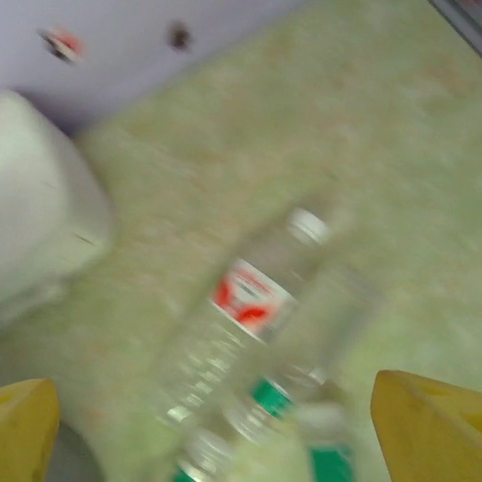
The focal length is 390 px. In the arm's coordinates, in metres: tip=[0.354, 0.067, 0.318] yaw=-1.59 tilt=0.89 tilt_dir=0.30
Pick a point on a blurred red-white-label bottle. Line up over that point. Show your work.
Blurred red-white-label bottle: pixel (249, 296)
Where the gripper would land: (335, 399)
Offset right in the picture ≈ -0.054 m
Offset up in the picture ≈ 0.083 m
Picture right, in the arm's axes = (cos(yaw), sin(yaw)) = (cos(-1.59), sin(-1.59)) = (-0.019, -1.000)
Picture up, in the arm's axes = (-sin(yaw), cos(yaw)) = (1.000, -0.019)
Move = offset right · picture right + offset up · picture up = -0.054 · (-0.019, -1.000) + 0.083 · (1.000, -0.019) = (0.084, 0.052) m
Target = tip + move = (0.354, 0.067) + (0.084, 0.052) = (0.438, 0.119) m
Length of the move = √(0.084² + 0.052²) = 0.099 m
Already lined up (within 0.02 m)? 0.099 ≥ 0.02, so no
